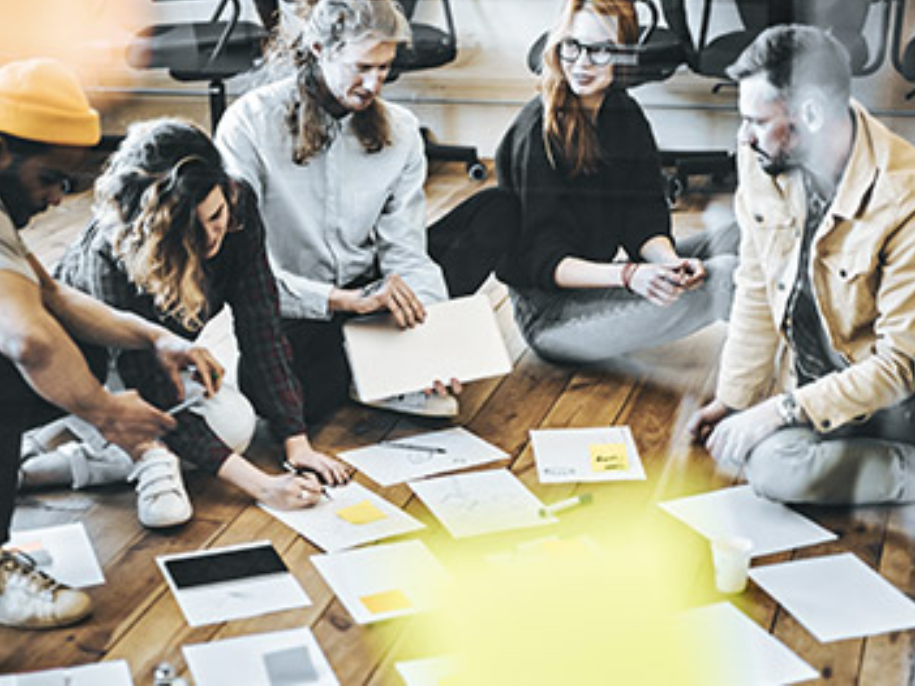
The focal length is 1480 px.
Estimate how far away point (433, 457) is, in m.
2.816
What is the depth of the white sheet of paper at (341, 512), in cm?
259.8
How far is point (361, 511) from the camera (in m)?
2.627
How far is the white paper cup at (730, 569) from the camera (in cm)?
239.5
